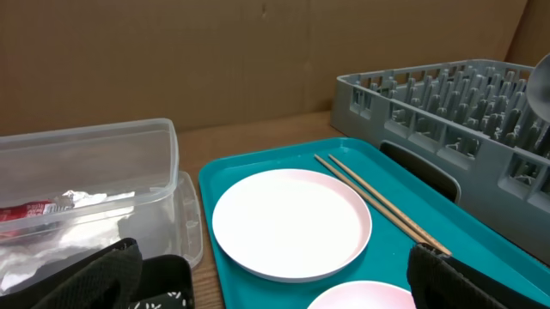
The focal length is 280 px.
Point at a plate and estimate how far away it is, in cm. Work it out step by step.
Pixel: (293, 222)
Opposite edges: (212, 225), (371, 225)
Size in the image = 371 − 212 = 159 px
True size ≈ 18.2 cm
Depth = focal length × true size / size in the image = 280 × 18.2 / 159 = 32.1 cm
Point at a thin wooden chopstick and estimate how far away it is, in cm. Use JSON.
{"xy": [388, 204], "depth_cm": 36.9}
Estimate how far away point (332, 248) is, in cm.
30.8
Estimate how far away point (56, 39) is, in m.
0.456
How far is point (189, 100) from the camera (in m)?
0.572
